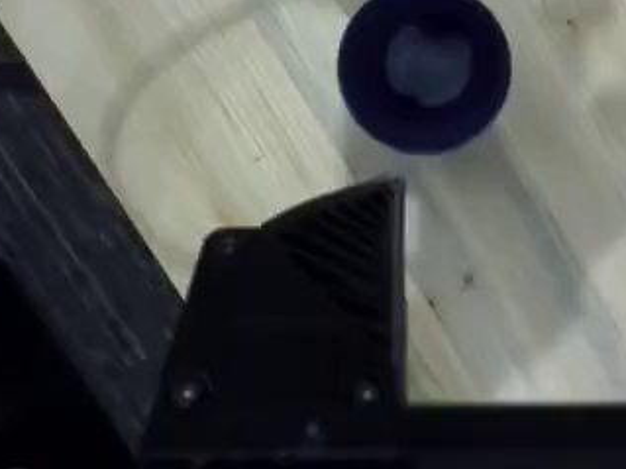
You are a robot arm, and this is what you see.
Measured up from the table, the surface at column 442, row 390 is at 0.0 cm.
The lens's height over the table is 41.4 cm.
